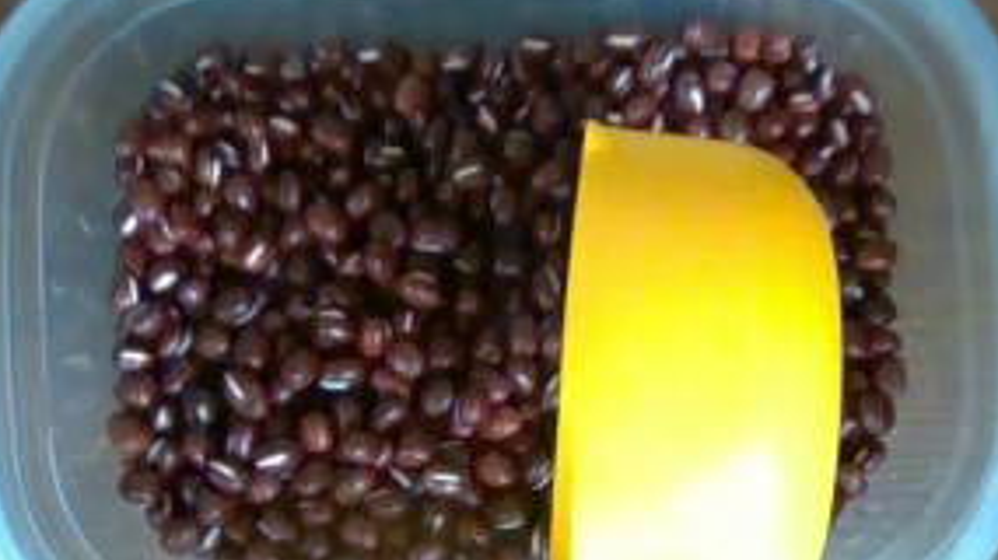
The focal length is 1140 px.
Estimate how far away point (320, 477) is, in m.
0.188
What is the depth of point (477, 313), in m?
0.197
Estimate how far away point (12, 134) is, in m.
0.159
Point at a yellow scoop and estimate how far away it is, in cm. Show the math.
Pixel: (702, 386)
Edges: (564, 379), (837, 397)
Span in the image = √((837 − 564)² + (397 − 379)²) = 274 px
Actual span ≈ 2.6 cm
Depth = focal length × actual span ÷ span in the image = 1140 × 2.6 ÷ 274 = 10.8 cm
